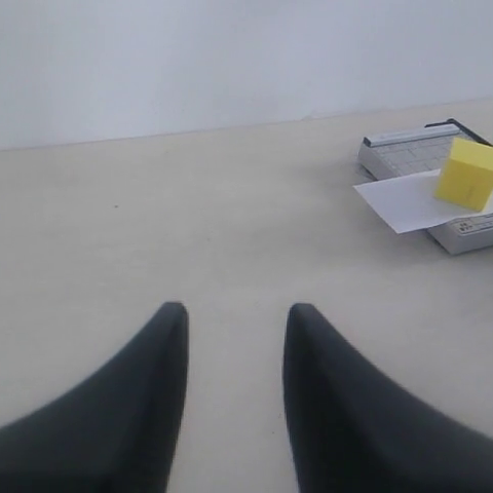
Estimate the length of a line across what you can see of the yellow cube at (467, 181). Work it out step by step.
True size: about 8.0 cm
Edges: (460, 204), (480, 144)
Apparent size = sqrt((480 - 460)^2 + (204 - 144)^2) = 63 px
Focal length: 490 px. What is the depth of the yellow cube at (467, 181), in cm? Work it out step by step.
Distance = focal length * true size / apparent size = 490 * 8.0 / 63 = 62.2 cm
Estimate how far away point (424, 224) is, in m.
0.60
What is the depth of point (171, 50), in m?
0.70
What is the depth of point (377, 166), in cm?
71.8
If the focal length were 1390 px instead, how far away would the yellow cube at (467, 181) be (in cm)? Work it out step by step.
Distance = focal length * true size / apparent size = 1390 * 8.0 / 63 = 176.5 cm
